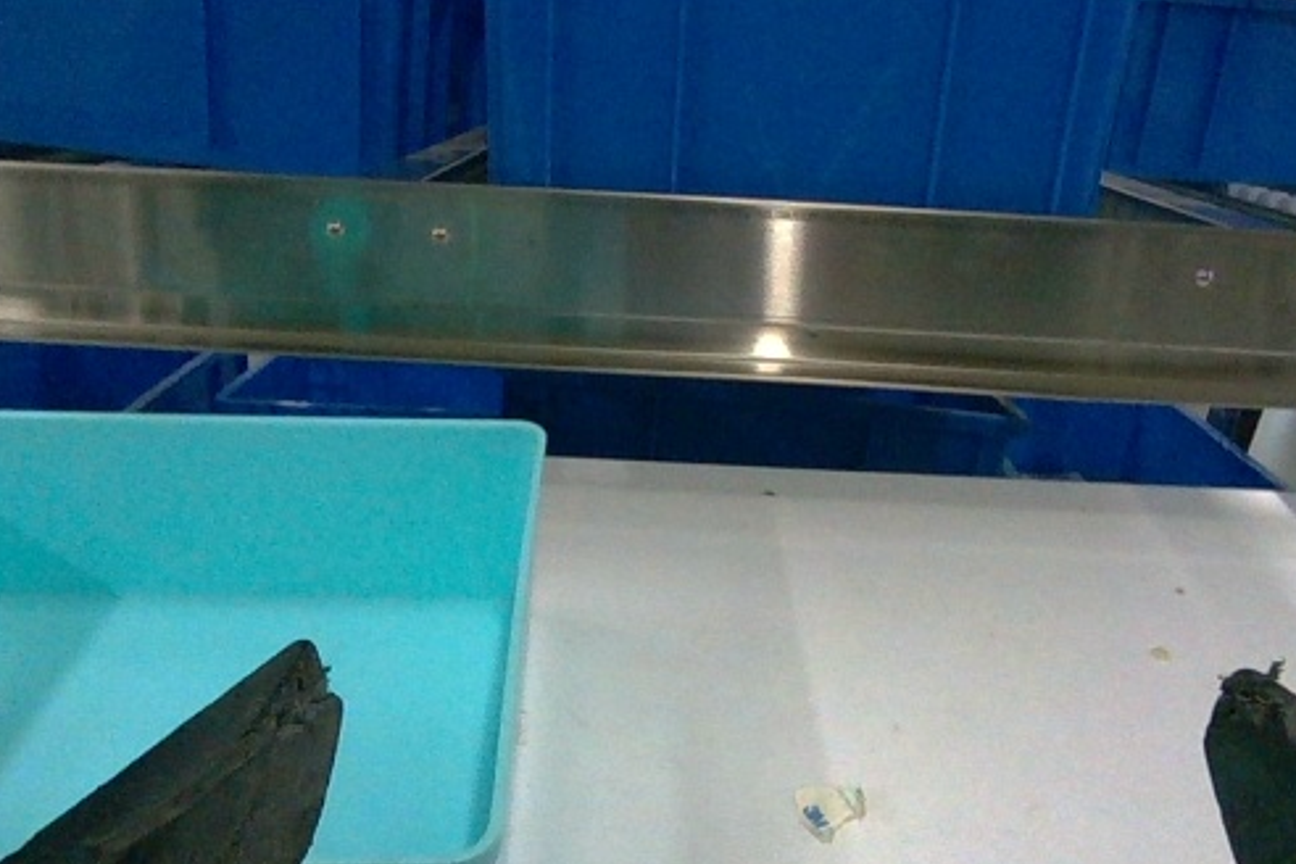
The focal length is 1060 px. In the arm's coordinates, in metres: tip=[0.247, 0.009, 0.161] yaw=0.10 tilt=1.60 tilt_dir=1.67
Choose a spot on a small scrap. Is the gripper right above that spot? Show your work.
Small scrap: at (833, 810)
Where the gripper would land: below the image
Gap right in the image: about 0.065 m
Gap up in the image: about 0.227 m
Image right, in the arm's axes = (cos(yaw), sin(yaw)) = (cos(0.10), sin(0.10)) = (0.995, 0.100)
Image up, in the arm's axes = (-sin(yaw), cos(yaw)) = (-0.100, 0.995)
Move = gap right * image right + gap up * image up = 0.065 * (0.995, 0.100) + 0.227 * (-0.100, 0.995) = (0.042, 0.232) m
New position = tip + move = (0.247, 0.009) + (0.042, 0.232) = (0.289, 0.241) m
Distance to move = sqrt(0.042^2 + 0.232^2) = 0.236 m
Lined up (within 0.02 m)? 0.236 >= 0.02, so no
